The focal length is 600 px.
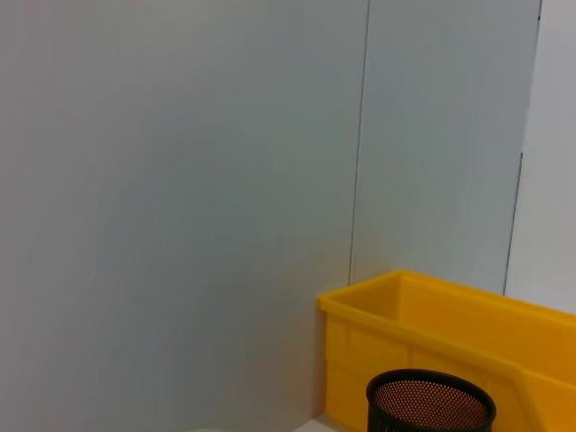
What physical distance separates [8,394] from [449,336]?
412 mm

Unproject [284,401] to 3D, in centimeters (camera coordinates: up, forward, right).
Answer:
(-16.2, 52.5, -0.4)

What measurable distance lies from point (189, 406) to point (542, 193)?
1.997ft

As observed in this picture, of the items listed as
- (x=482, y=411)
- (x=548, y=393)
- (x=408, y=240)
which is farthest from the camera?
(x=408, y=240)

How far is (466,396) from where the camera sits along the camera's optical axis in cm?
42.3

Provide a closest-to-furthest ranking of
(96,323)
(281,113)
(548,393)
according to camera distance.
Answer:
(96,323), (281,113), (548,393)

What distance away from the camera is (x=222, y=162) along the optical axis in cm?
42.1

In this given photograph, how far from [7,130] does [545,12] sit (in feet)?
2.380

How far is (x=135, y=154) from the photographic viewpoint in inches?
14.39

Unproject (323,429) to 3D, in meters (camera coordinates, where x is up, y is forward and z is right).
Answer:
(-0.193, 0.544, 0.032)

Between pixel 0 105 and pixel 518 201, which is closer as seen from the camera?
pixel 0 105

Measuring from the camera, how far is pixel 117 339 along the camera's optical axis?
0.380 metres

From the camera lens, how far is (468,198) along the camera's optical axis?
0.745 meters

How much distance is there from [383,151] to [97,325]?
32.3cm

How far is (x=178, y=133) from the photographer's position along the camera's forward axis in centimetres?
38.8

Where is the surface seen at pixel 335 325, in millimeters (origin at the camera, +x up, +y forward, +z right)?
(-97, 531, 42)

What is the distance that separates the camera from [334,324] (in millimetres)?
530

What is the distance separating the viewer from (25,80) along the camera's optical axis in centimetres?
30.8

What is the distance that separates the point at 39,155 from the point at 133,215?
71mm

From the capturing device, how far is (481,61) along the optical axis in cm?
70.2

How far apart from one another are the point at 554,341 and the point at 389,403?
0.189 meters

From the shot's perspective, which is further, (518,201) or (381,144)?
(518,201)
